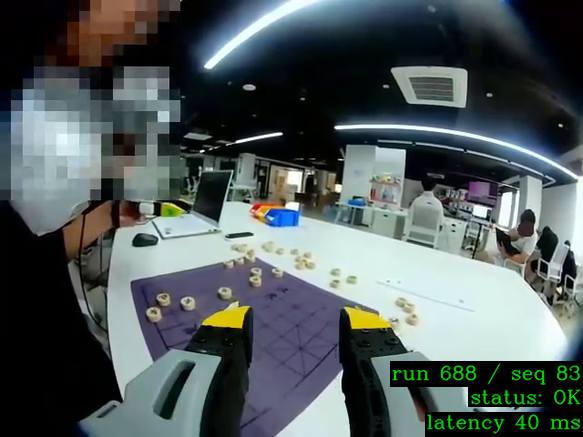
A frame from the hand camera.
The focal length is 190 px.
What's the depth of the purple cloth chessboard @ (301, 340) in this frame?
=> 25 centimetres
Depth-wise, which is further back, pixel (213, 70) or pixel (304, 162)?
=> Pixel (304, 162)
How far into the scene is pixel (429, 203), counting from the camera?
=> 217 centimetres
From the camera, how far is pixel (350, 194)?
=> 495 centimetres
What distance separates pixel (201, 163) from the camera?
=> 517 centimetres
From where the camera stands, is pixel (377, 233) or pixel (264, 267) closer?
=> Pixel (264, 267)
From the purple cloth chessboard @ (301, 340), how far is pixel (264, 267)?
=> 27 centimetres
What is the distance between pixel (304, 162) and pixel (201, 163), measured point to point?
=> 313 centimetres
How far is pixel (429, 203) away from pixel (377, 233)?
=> 110 centimetres
